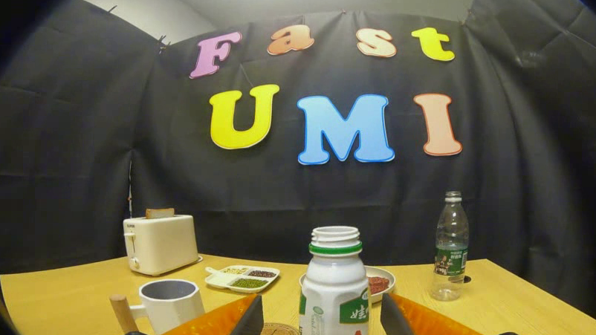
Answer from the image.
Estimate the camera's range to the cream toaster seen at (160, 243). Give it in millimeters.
Around 585 mm.
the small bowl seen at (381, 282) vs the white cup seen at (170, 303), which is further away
I think the small bowl.
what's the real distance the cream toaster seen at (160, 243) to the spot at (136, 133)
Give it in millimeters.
1001 mm or so.
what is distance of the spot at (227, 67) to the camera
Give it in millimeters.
Roughly 1105 mm from the viewpoint.
